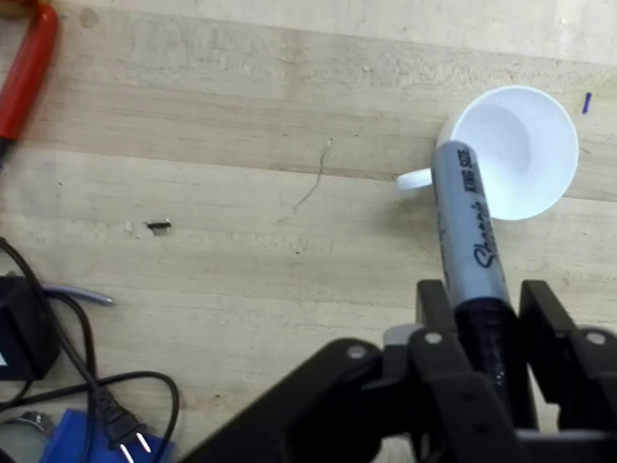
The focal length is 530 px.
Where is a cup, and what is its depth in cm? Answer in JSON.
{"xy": [516, 128], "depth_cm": 30.6}
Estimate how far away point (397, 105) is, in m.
0.366
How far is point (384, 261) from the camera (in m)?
0.391
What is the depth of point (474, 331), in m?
0.161
